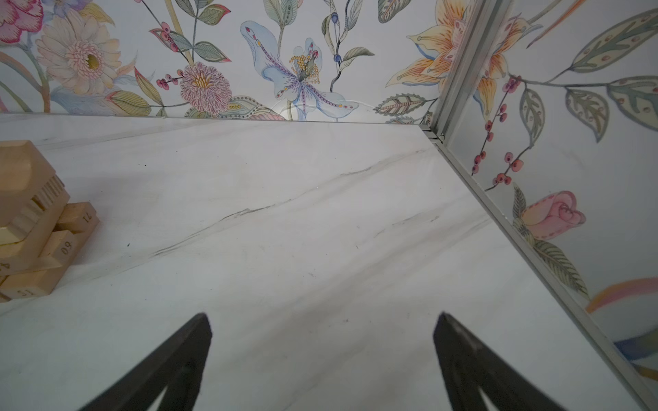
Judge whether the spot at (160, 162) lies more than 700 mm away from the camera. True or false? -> False
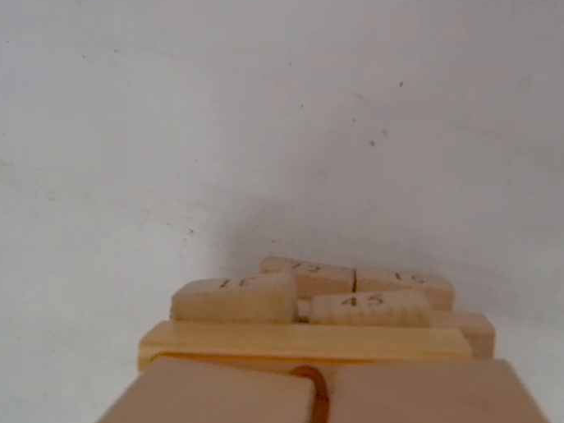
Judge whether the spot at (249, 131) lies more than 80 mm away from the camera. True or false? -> True
